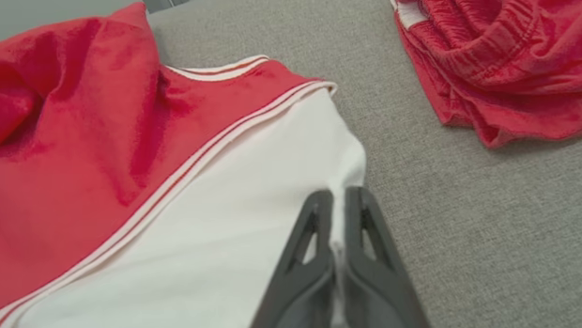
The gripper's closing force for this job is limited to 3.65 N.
1. What is the true 3D distance from the surface at 455,37 to the garment located at 3,159? I need it in inches.
around 10.0 inches
2. I'd like the distance from the camera to the surface at 86,258. I need it in inches.
around 7.5 inches
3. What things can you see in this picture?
Red and white fabric items, a dark gripper
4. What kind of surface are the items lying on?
They are lying on a plain grey surface with a fabric-like texture.
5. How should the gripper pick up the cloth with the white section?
Pinch a fold or edge of the fabric gently and lift it slowly so it doesn't snag.
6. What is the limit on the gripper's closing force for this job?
The closing force is limited to 3.65 N.
7. How far is the surface at 541,204 from where the picture was taken? I need it in inches.
around 7.2 inches
8. I want to know how far the garment located at 3,159 is from the camera. I need it in inches.
around 10.4 inches
